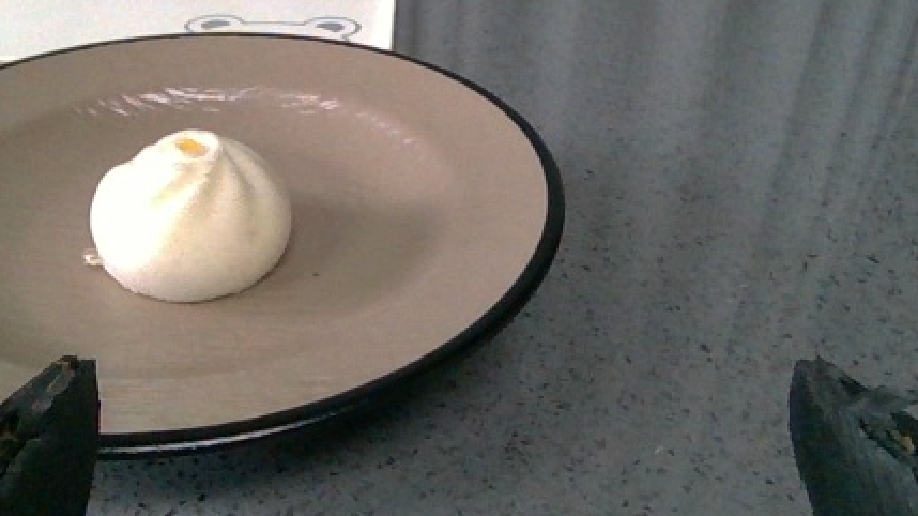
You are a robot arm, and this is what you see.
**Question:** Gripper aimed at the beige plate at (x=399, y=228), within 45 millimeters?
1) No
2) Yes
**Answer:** 1

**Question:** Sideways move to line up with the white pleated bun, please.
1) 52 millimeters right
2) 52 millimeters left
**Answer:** 2

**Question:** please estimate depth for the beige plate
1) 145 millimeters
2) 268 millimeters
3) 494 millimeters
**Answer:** 2

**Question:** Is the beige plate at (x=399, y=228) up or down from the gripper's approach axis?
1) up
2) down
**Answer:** 2

